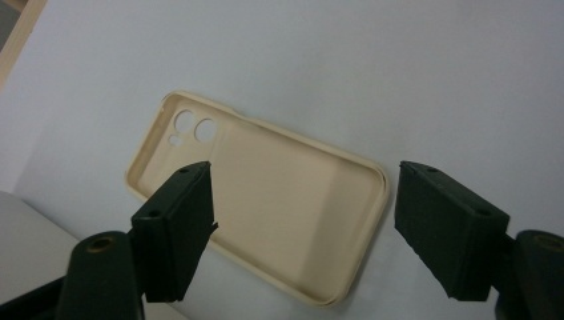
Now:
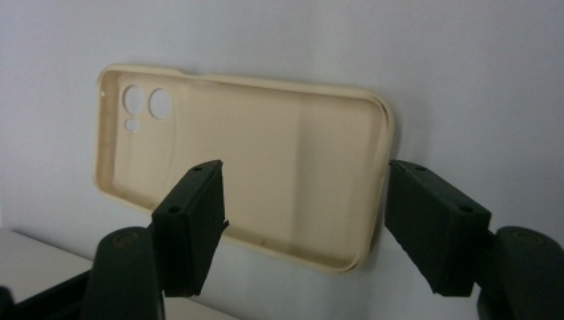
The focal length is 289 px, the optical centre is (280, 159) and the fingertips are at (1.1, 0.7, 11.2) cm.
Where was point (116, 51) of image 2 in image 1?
[185, 82]
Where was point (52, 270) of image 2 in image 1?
[47, 252]
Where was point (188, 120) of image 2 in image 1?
[224, 149]
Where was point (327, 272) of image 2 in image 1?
[307, 303]
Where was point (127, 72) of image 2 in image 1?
[189, 99]
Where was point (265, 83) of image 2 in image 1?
[297, 136]
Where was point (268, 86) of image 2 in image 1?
[298, 139]
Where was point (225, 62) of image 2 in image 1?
[270, 114]
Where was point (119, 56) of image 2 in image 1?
[186, 86]
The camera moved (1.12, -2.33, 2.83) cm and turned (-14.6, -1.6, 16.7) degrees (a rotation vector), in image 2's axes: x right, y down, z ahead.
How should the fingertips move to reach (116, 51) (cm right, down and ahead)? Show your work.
In image 1: (185, 82)
Lens distortion: small
With the camera's turn undone = (185, 82) rotated by (14.6, 1.6, -16.7) degrees = (155, 32)
Parallax in x = 155 − 116 = 39 px
Pixels from centre = 155 − 280 = -125 px
Depth = (focal length × move right − pixels from centre × move ahead) / parallax = (289 × 1.12 − (-125) × 2.83) / 39 = (323.68 − (-353.75)) / 39 = 677.43 / 39 = 17.4 cm
Right of the camera ≈ -10.0 cm
Down from the camera ≈ -6.6 cm
Offset = (right, down, depth) − fingertips = (-10.0, -6.6, 17.4) − (1.1, 0.7, 11.2) = (-11.1, -7.3, 6.2) cm
Between the fingers? no
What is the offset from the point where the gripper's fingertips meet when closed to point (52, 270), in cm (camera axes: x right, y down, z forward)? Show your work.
In image 1: (47, 252)
Lens distortion: small
With the camera's turn undone = (47, 252) rotated by (14.6, 1.6, -16.7) degrees = (99, 231)
Parallax in x = 99 − 52 = 47 px
Pixels from centre = 99 − 280 = -181 px
Depth = (focal length × move right − pixels from centre × move ahead) / parallax = (289 × 1.12 − (-181) × 2.83) / 47 = (323.68 − (-512.23)) / 47 = 835.91 / 47 = 17.8 cm
Right of the camera ≈ -14.2 cm
Down from the camera ≈ 6.9 cm
Offset = (right, down, depth) − fingertips = (-14.2, 6.9, 17.8) − (1.1, 0.7, 11.2) = (-15.3, 6.2, 6.6) cm
Between the fingers? no
